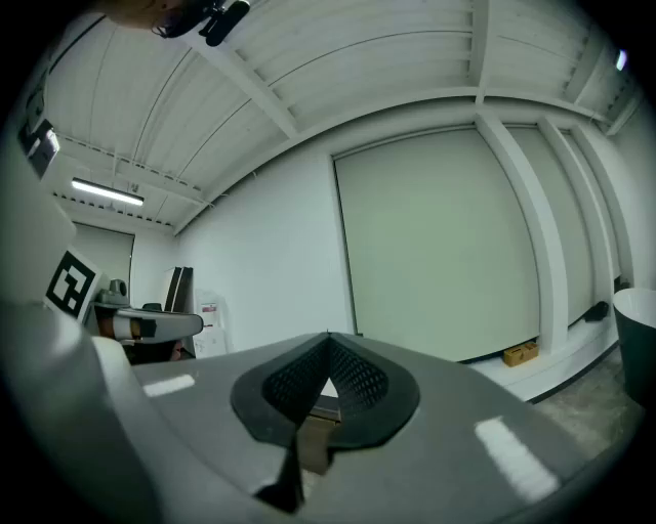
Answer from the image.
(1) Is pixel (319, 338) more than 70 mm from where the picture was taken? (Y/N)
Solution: Y.
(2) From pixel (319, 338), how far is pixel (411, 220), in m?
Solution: The distance is about 1.163 m.
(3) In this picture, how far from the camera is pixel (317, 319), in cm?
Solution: Somewhere near 110.1 cm.
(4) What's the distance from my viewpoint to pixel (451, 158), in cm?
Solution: That's 95.3 cm.
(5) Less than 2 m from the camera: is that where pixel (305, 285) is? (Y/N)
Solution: Y.
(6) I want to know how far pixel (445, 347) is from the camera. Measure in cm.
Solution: Maybe 83.7 cm.
